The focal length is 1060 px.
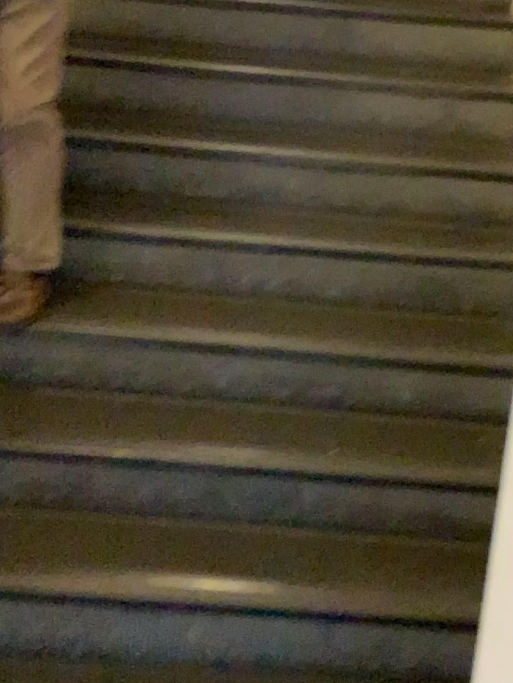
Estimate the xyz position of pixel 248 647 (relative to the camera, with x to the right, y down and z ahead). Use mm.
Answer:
(-14, 624, 2205)

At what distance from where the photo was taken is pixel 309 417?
8.19ft

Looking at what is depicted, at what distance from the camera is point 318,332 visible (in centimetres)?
260

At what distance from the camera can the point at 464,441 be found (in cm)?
245

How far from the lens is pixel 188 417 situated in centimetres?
248

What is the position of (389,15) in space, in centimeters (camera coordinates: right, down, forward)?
(41, -102, 327)

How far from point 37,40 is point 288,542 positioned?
124cm

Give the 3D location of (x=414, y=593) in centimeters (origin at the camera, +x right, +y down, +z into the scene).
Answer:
(33, 52, 219)

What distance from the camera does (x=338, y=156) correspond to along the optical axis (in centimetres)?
294

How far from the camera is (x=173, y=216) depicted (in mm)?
2870

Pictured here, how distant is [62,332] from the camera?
2610mm

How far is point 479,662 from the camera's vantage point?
1065mm

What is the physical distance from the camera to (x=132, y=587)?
7.25 ft

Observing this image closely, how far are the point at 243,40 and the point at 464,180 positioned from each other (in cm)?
84
